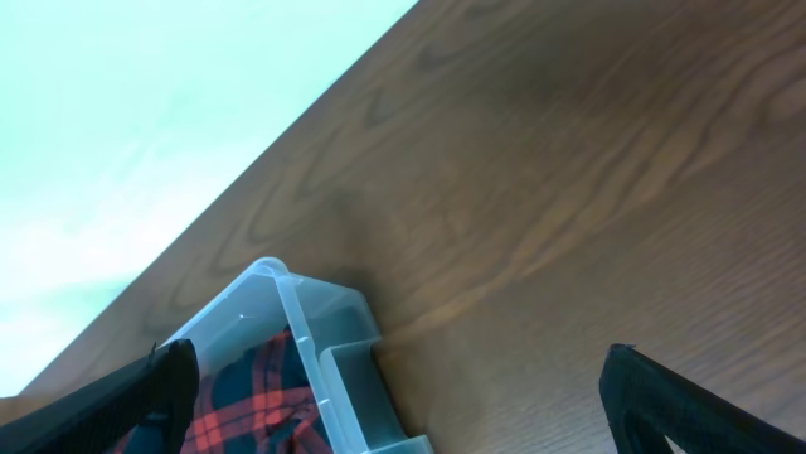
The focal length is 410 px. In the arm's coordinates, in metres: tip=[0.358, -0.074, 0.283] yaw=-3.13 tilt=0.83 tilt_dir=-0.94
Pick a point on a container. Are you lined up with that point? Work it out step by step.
Container: at (244, 315)
Going straight down, the gripper lands at: (589, 333)
Offset right in the image ≈ -0.313 m
Offset up in the image ≈ 0.013 m
Image right, in the arm's axes = (cos(yaw), sin(yaw)) = (cos(-3.13), sin(-3.13)) = (-1.000, -0.012)
Image up, in the arm's axes = (-sin(yaw), cos(yaw)) = (0.012, -1.000)
Move = offset right × image right + offset up × image up = -0.313 × (-1.000, -0.012) + 0.013 × (0.012, -1.000) = (0.313, -0.009) m
Goal = tip + move = (0.358, -0.074) + (0.313, -0.009) = (0.671, -0.083) m
Length of the move = √(0.313² + (-0.009)²) = 0.313 m
Lined up (within 0.02 m)? 0.313 ≥ 0.02, so no
